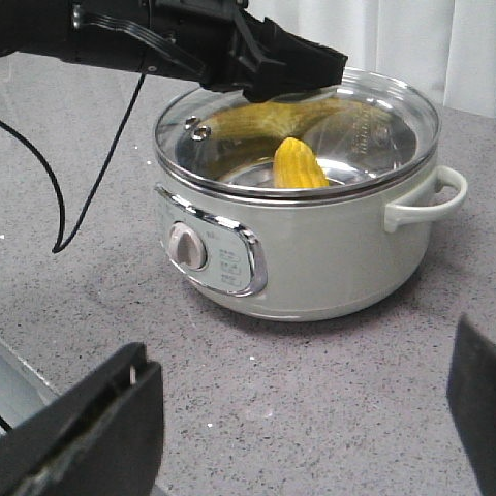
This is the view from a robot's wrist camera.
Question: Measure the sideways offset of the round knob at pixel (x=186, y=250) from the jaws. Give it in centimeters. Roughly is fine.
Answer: Left by 9cm.

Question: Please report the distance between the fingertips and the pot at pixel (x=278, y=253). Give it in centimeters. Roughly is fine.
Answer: 25cm.

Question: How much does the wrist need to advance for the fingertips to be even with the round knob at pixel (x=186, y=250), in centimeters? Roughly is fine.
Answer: 26cm.

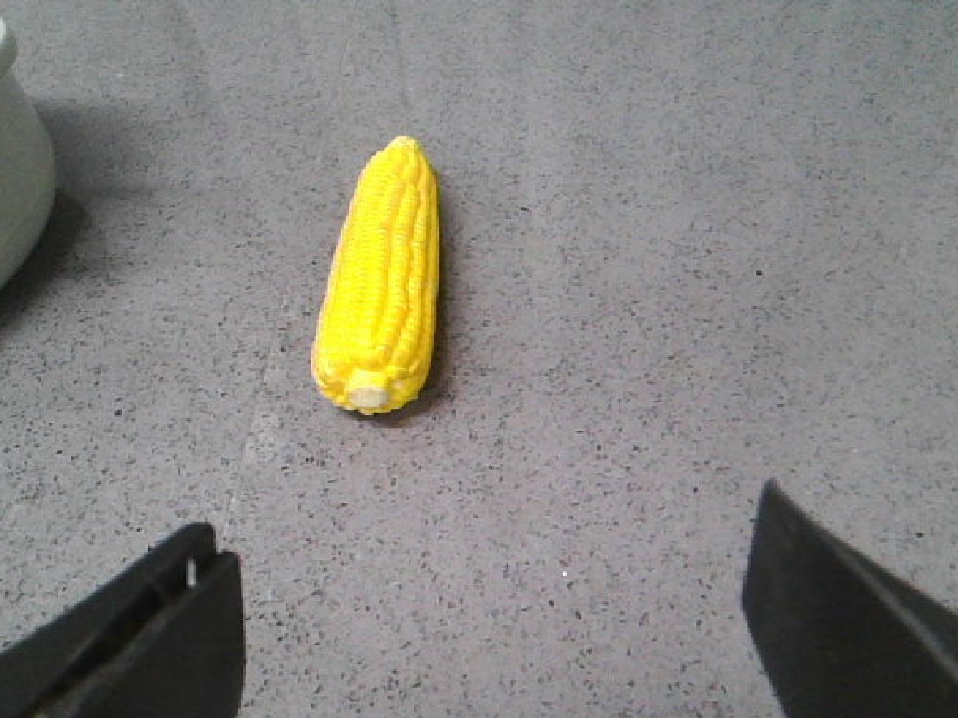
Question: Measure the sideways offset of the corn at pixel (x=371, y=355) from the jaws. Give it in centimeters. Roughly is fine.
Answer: Left by 4cm.

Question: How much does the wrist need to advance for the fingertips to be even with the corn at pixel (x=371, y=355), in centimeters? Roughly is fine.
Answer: 19cm.

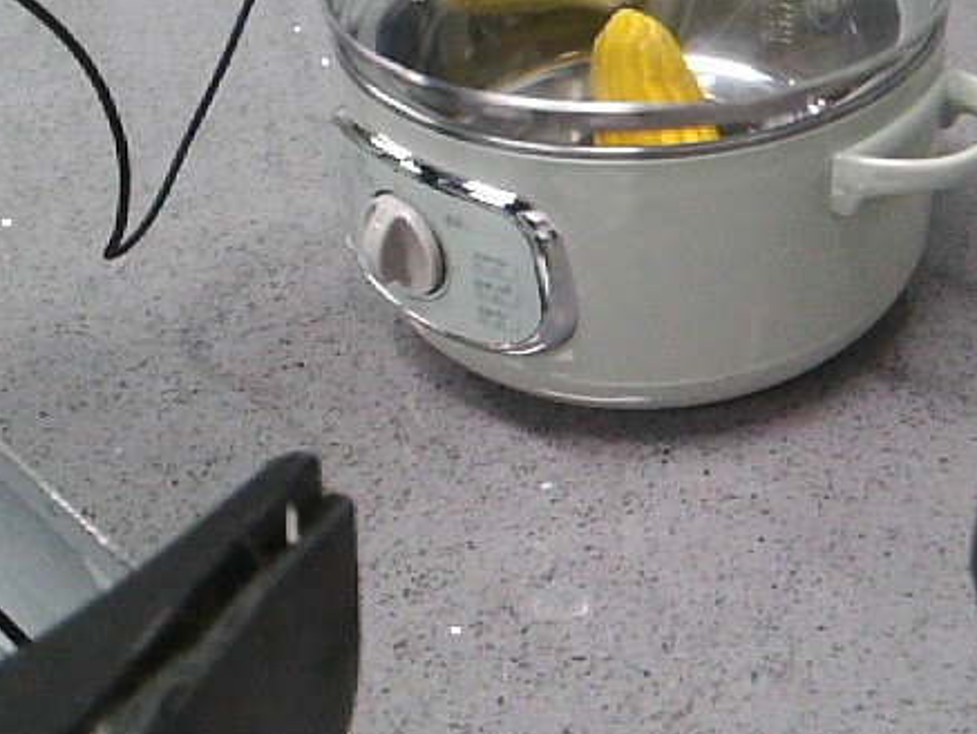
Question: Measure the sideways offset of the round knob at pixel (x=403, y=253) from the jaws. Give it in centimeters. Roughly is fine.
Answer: Left by 9cm.

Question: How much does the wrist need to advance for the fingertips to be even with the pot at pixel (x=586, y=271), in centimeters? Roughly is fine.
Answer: 24cm.

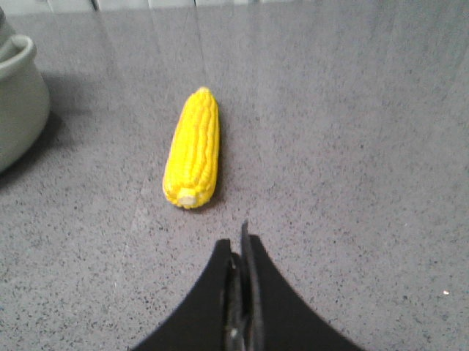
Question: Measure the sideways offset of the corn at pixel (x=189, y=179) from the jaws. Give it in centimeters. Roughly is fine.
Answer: Left by 4cm.

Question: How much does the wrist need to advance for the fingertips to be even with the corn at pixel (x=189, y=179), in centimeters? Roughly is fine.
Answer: 20cm.

